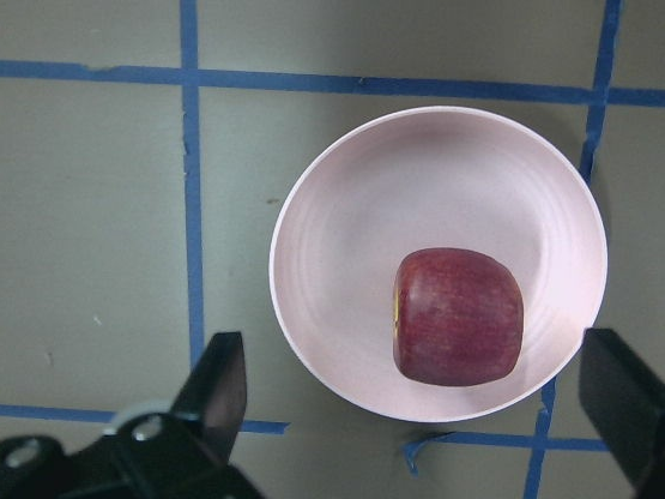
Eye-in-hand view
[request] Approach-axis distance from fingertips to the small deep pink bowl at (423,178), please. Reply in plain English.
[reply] The fingertips would draw even with the small deep pink bowl after a forward move of 18.5 cm.
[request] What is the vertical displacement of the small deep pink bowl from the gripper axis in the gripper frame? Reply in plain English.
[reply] In the end effector frame, the vertical misalignment between the approach axis and the small deep pink bowl is 2.0 cm up.
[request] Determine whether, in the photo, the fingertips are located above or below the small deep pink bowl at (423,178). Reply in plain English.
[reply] The fingertips appear below the small deep pink bowl at (423,178) in the photo.
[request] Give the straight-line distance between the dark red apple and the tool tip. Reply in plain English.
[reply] The dark red apple is located 12.9 cm from the end effector's fingertips.
